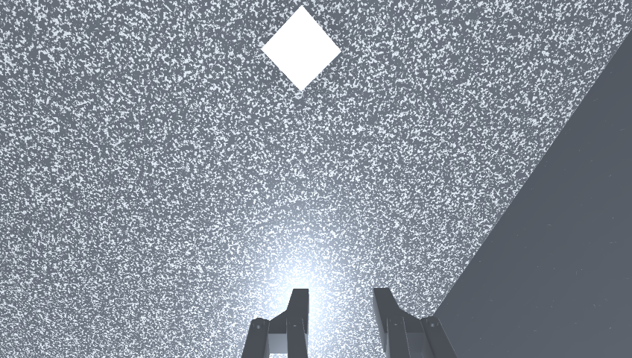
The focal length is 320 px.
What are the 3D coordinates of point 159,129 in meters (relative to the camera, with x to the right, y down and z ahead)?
(-0.131, -0.042, 0.273)

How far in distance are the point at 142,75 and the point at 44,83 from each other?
3.09 inches

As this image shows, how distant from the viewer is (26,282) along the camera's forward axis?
331 millimetres

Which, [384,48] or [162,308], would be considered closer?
[384,48]

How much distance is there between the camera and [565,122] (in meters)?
0.279

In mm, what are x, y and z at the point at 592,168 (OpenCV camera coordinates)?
(458, -17, 535)

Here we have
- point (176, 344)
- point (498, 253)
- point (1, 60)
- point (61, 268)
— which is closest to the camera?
point (1, 60)

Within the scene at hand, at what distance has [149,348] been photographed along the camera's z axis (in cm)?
37.2

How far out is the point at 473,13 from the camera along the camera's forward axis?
0.244 m

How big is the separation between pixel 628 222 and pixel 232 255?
544 millimetres

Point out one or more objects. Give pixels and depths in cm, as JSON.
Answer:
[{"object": "cube", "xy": [301, 48], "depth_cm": 21.6}]

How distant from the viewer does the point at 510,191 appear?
0.995 feet

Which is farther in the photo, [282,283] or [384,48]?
[282,283]

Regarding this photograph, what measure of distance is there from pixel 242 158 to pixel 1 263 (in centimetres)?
27.1

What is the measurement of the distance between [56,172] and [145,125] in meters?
0.096

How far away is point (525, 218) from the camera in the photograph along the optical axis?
63.0 centimetres

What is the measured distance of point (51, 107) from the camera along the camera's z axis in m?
0.264

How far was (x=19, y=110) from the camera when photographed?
264 mm
